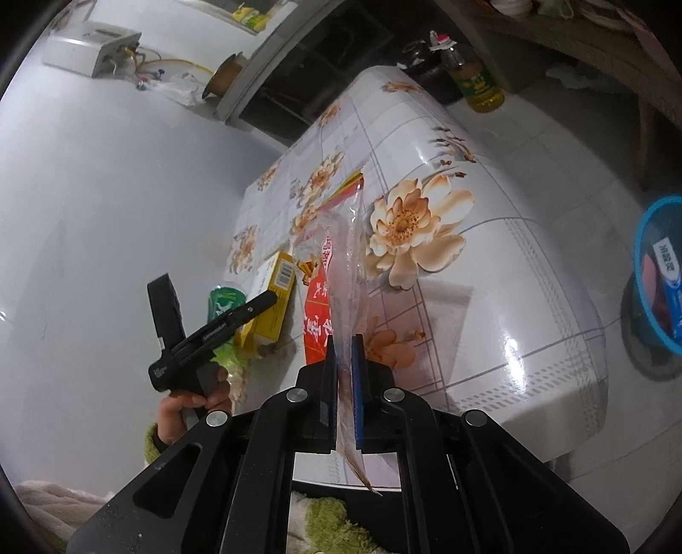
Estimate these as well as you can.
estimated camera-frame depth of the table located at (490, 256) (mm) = 169
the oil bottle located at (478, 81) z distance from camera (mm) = 653
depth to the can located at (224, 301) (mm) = 399
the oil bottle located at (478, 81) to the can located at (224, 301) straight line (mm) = 1041
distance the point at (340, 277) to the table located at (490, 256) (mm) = 119
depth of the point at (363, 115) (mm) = 423
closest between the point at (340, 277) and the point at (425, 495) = point at (425, 495)
